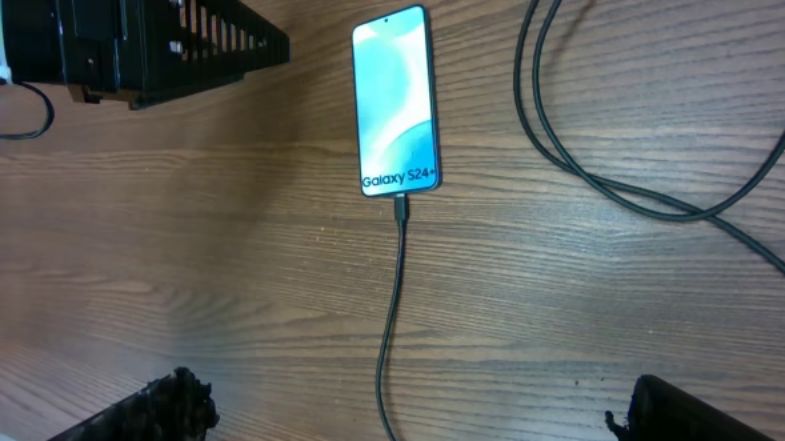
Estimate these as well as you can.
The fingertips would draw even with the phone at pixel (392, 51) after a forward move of 33.5 cm.
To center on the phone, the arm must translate left.
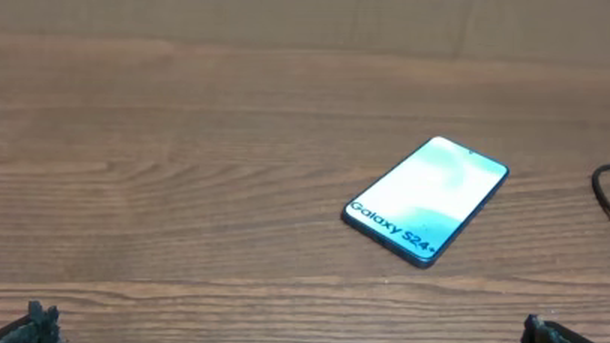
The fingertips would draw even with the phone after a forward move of 24.5 cm.
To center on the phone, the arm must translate right.
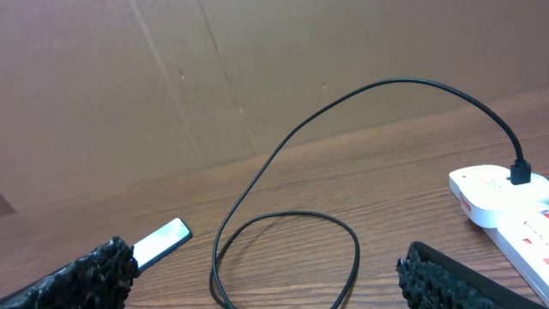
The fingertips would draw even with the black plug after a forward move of 16.8 cm.
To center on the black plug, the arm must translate right.
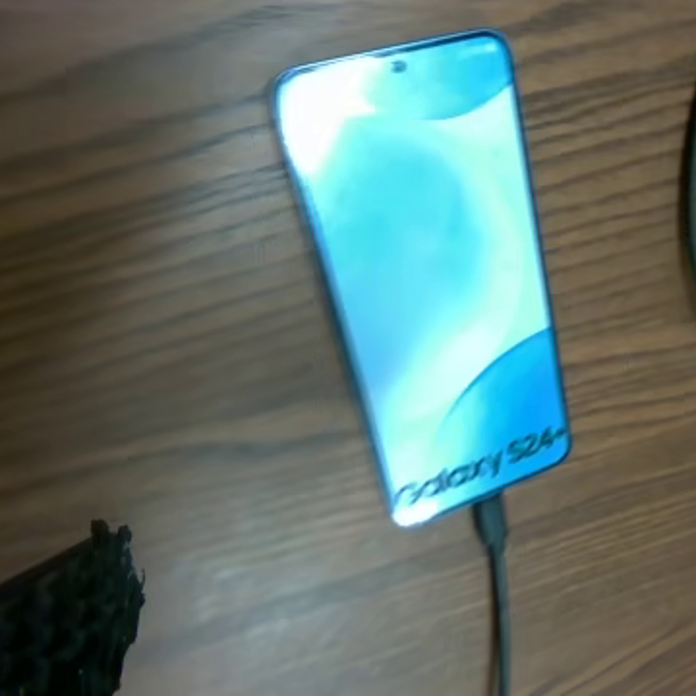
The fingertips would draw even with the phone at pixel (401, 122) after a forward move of 12.9 cm.
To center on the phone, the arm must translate left.
